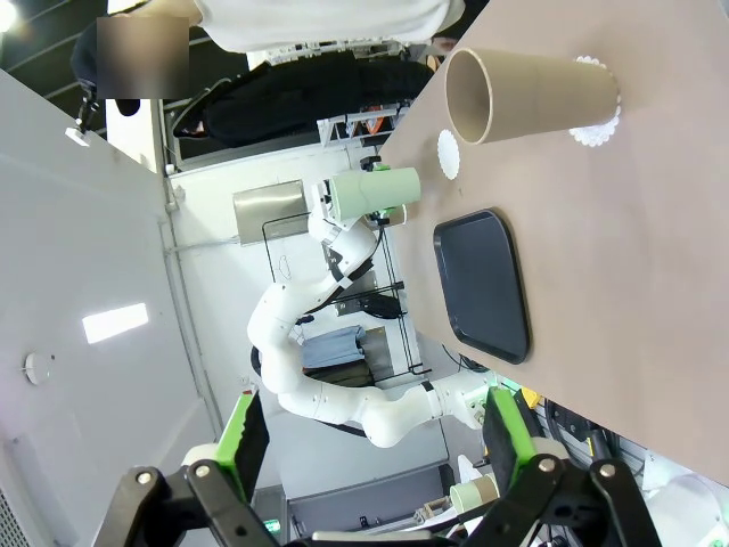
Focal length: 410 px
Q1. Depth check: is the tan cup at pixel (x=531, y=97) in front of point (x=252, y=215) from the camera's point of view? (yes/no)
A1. yes

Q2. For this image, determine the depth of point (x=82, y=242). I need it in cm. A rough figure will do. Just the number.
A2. 238

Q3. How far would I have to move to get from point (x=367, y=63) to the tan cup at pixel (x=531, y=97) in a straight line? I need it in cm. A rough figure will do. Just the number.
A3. 243

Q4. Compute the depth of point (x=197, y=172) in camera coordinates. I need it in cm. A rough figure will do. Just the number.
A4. 423

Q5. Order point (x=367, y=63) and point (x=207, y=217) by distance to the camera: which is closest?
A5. point (x=367, y=63)

